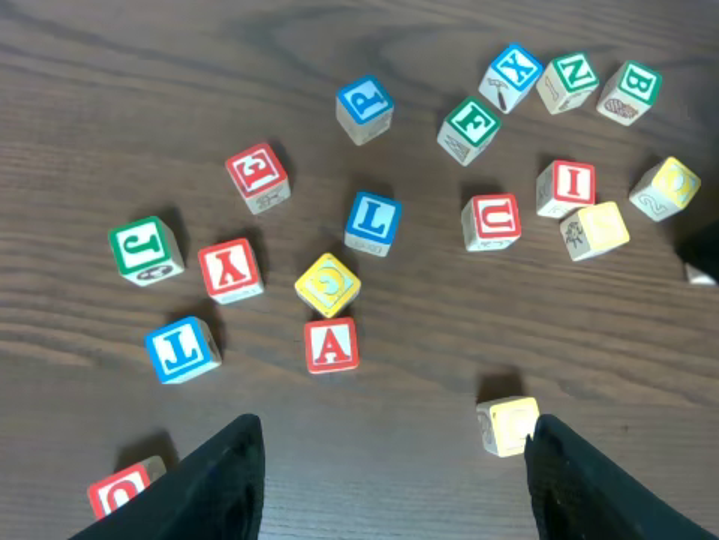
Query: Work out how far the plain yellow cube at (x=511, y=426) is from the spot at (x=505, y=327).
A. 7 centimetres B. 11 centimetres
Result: A
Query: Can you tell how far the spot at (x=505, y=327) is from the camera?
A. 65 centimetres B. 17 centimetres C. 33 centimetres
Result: C
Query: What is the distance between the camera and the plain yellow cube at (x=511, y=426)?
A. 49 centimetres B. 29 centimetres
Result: B
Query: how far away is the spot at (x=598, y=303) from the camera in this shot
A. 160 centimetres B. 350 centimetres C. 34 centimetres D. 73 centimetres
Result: C
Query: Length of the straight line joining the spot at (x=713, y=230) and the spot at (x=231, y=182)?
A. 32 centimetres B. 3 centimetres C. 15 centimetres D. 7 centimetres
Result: A
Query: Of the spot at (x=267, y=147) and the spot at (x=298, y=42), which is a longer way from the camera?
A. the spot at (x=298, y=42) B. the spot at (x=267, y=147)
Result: A
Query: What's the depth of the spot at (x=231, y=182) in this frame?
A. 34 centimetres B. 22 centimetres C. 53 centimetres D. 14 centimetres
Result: A
